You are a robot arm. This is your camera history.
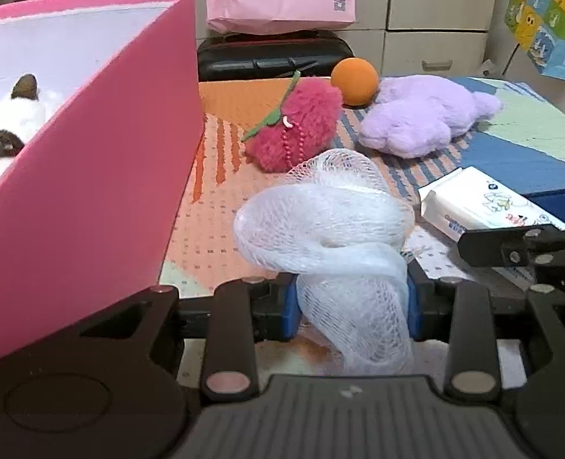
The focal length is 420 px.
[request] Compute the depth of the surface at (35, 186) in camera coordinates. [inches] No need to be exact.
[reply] 4
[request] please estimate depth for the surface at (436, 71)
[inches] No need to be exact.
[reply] 43
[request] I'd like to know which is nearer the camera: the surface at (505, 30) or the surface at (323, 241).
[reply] surface at (323, 241)
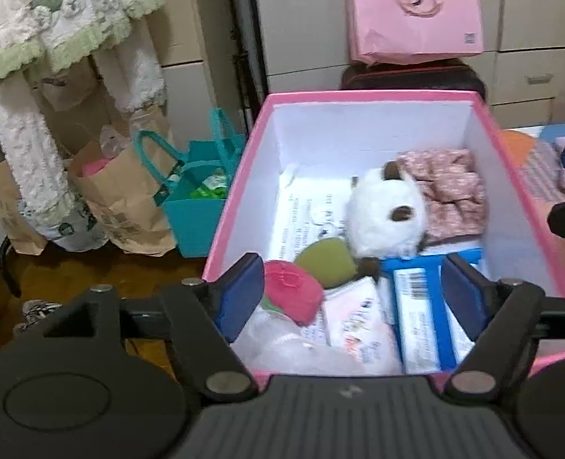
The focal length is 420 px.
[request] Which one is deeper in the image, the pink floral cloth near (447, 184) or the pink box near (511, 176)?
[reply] pink floral cloth
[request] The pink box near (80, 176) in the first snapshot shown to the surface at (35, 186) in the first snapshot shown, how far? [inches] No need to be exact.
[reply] 1
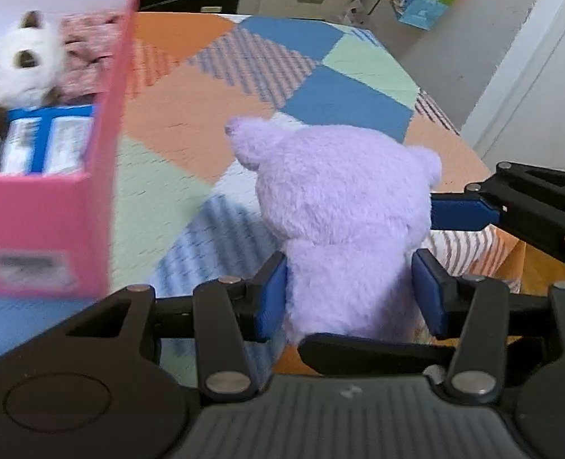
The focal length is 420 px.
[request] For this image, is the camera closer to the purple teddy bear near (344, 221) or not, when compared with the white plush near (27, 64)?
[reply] yep
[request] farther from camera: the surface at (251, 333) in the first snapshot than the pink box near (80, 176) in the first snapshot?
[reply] nope
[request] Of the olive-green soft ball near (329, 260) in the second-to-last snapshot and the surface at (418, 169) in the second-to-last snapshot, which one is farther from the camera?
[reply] surface at (418, 169) in the second-to-last snapshot
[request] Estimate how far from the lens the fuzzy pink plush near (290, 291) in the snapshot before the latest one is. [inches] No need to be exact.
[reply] 12
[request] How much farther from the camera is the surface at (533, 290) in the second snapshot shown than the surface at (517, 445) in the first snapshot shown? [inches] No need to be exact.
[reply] 2
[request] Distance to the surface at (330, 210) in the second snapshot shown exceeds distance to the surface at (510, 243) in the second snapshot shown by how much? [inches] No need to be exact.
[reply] 6
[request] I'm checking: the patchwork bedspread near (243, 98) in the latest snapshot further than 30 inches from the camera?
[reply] nope
